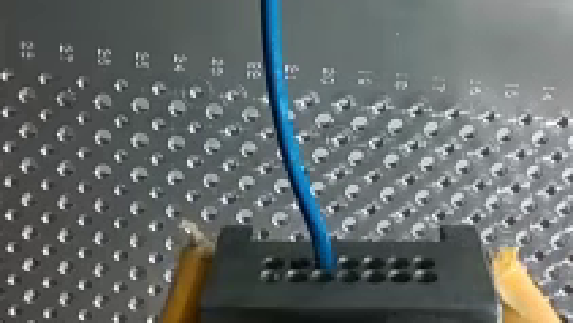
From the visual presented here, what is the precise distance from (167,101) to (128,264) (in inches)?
3.96

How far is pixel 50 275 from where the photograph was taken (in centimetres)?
48.4

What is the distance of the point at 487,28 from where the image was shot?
0.428 meters

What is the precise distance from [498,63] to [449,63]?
2.6 cm

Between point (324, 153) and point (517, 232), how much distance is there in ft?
0.394

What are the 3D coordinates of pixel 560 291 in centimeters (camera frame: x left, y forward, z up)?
(-16.1, 47.2, -7.7)

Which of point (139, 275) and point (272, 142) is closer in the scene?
point (272, 142)

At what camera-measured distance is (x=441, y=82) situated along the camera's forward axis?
0.438m

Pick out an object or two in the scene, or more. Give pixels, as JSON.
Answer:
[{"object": "blue cable", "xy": [272, 28]}]

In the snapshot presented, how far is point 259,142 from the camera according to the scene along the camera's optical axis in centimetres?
45.3

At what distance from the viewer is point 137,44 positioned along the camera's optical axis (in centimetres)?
44.0

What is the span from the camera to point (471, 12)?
42.5 centimetres

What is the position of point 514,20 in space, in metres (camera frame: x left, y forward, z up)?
(-0.120, 0.425, 0.075)

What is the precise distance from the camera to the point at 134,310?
0.488m

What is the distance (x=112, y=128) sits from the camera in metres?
0.455

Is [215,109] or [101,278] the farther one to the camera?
[101,278]

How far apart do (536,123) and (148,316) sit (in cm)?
25.0

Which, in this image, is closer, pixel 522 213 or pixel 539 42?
pixel 539 42
